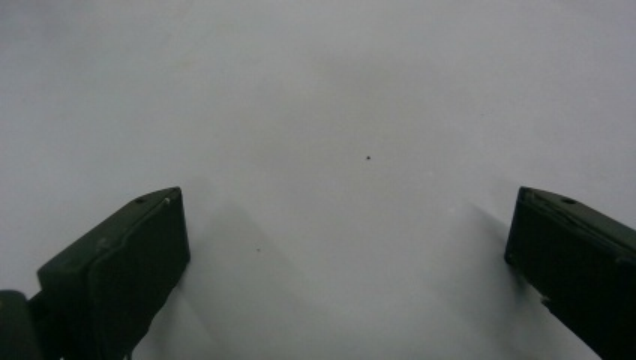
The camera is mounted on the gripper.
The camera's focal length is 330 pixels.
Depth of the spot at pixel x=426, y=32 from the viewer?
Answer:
135 mm.
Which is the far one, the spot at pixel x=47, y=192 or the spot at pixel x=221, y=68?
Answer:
The spot at pixel x=221, y=68.
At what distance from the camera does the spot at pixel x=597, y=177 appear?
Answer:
106 mm.
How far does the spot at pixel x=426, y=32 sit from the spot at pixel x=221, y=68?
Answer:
85 mm.
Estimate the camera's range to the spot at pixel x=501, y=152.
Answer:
111 mm.
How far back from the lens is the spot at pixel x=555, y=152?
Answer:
110 mm.
